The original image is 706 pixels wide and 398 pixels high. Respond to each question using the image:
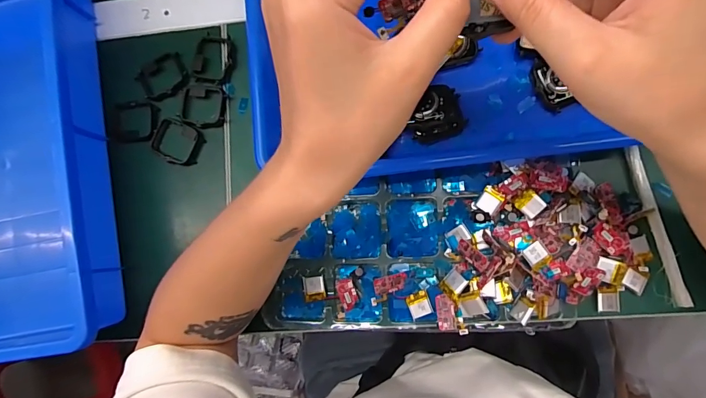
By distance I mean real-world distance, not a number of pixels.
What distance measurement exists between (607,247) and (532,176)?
0.080 m

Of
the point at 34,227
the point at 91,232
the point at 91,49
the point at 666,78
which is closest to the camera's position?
the point at 666,78

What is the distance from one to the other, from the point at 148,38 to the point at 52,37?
7.5 cm

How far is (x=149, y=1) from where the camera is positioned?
42.3cm

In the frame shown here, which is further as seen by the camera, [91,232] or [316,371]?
[316,371]

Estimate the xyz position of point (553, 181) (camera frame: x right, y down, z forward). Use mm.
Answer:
(162, -14, 303)

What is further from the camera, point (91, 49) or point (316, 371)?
point (316, 371)

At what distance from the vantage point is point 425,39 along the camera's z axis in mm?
157

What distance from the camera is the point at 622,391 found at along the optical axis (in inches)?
25.59

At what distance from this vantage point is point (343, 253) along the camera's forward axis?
0.348 m

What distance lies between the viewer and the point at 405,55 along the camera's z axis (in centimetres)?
15.8

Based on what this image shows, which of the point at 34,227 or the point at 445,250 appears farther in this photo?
the point at 34,227

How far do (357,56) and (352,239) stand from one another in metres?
0.212

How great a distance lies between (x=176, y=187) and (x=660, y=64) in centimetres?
42.8

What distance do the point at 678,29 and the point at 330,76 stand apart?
0.127 metres

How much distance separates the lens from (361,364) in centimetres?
51.2

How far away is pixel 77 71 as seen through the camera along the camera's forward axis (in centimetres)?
38.5

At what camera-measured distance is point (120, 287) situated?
0.392 meters

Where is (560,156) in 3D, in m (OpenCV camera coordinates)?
(0.173, -0.035, 0.312)

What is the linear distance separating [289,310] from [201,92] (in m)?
0.220

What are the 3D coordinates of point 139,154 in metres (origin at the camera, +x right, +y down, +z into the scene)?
(-0.210, -0.042, 0.417)

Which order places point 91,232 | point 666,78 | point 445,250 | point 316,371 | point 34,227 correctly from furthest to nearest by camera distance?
1. point 316,371
2. point 34,227
3. point 91,232
4. point 445,250
5. point 666,78

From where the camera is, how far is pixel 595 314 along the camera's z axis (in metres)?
0.298
